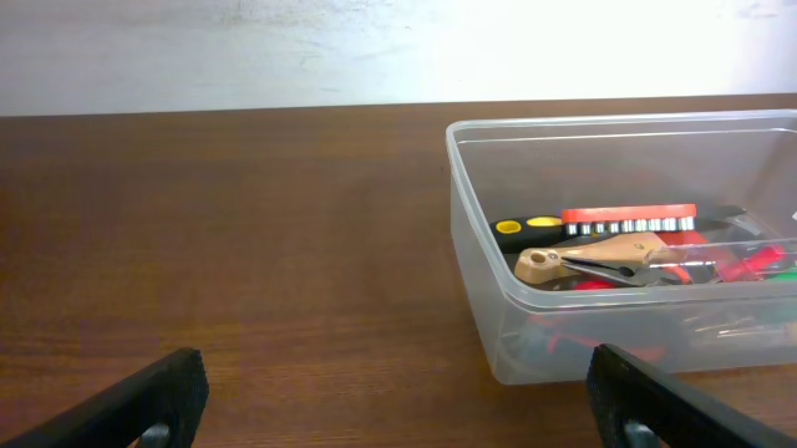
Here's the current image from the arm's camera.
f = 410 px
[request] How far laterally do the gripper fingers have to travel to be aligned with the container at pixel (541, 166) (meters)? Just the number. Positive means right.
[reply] +0.120
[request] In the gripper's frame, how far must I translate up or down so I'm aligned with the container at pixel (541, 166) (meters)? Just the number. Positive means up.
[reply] -0.034
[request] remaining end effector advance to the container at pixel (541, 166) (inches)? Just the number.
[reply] 10.3
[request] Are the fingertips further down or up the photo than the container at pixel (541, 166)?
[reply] down
